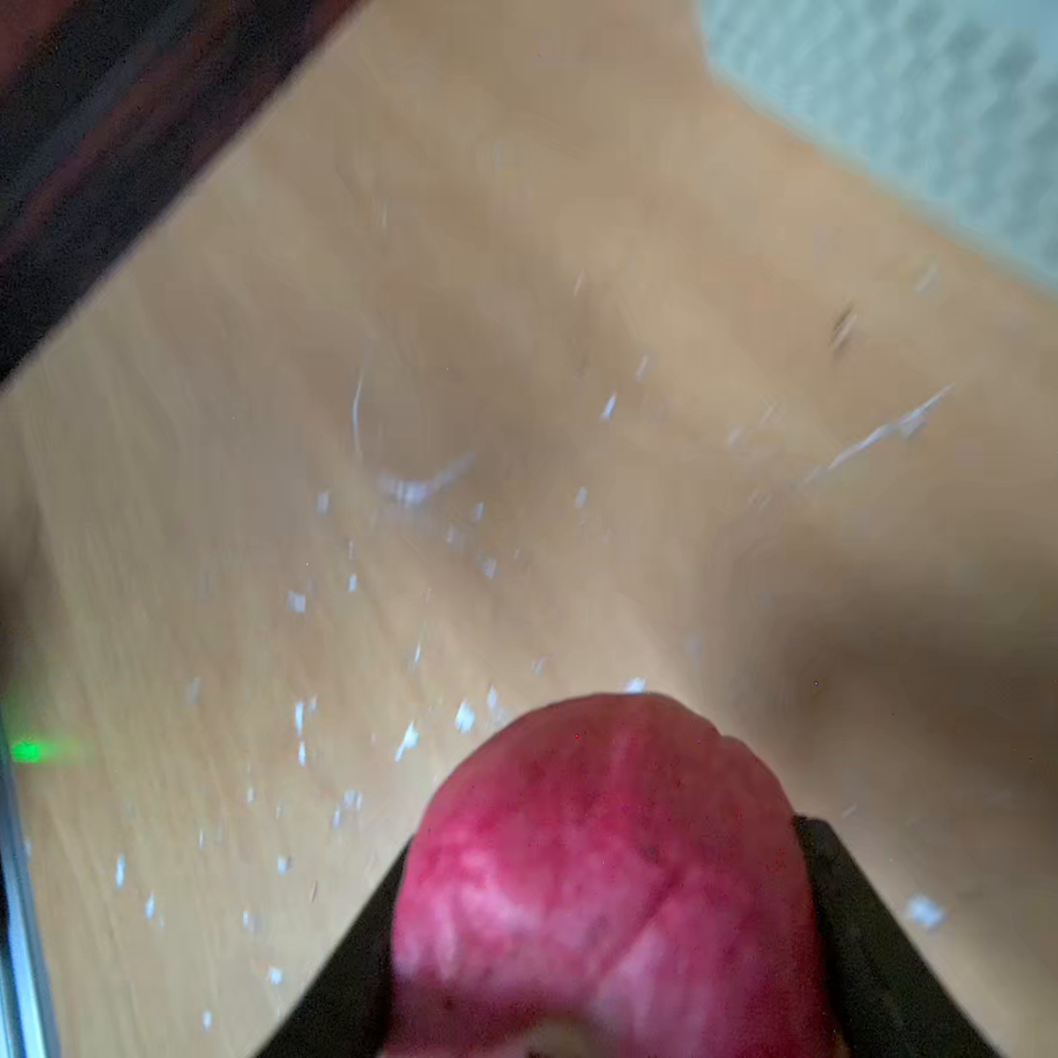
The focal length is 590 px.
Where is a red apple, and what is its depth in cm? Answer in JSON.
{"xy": [603, 870], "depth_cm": 6.4}
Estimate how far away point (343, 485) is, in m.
0.287
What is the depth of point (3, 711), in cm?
32.7
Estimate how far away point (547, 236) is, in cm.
28.5
